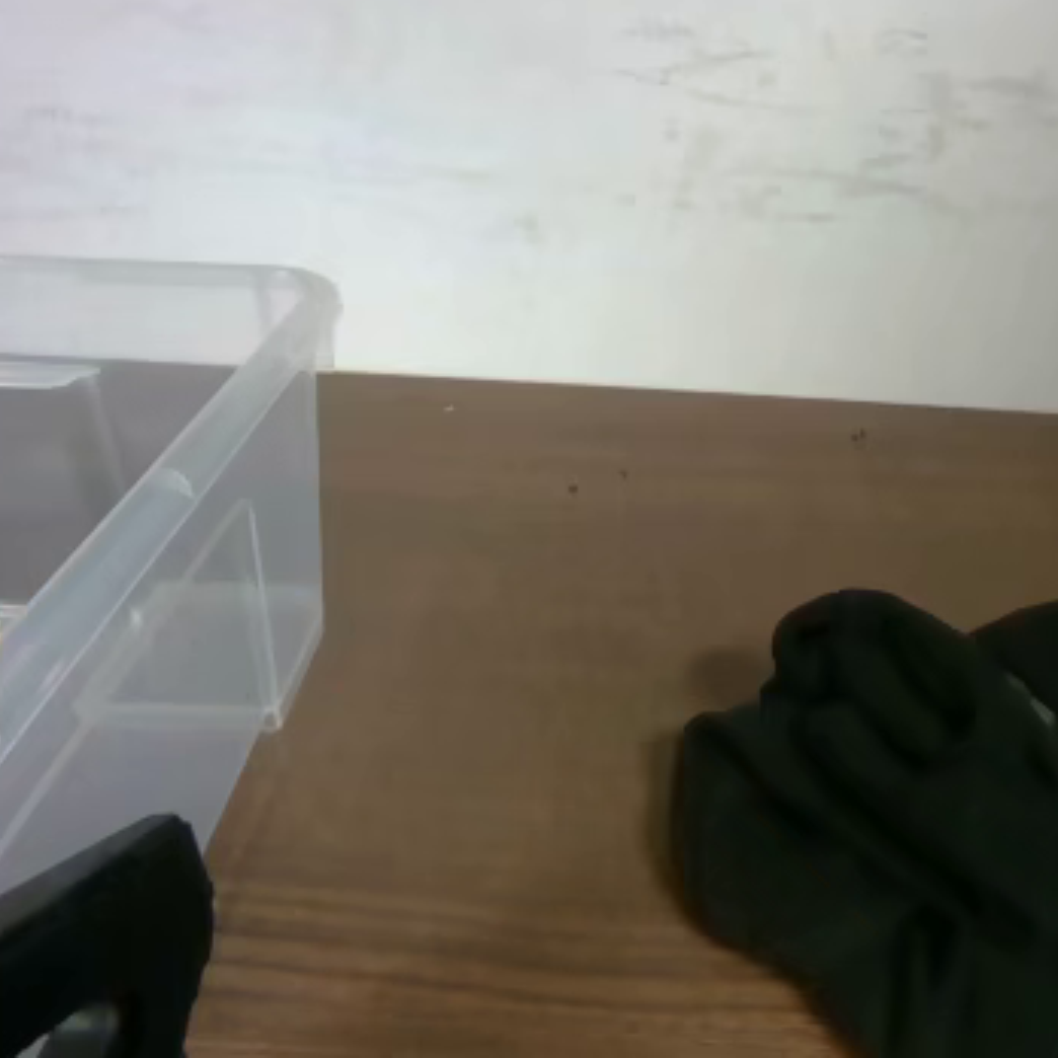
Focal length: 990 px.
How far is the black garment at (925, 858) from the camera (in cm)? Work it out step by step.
Actual size ~ 9.6 cm
Opposite edges: (808, 991), (1042, 727)
Size in the image = sqrt((1042 - 808)**2 + (991 - 727)**2) = 353 px
Depth = focal length * actual size / size in the image = 990 * 9.6 / 353 = 26.9 cm
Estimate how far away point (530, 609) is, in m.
0.419
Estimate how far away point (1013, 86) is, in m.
0.538
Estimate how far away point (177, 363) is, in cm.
35.8
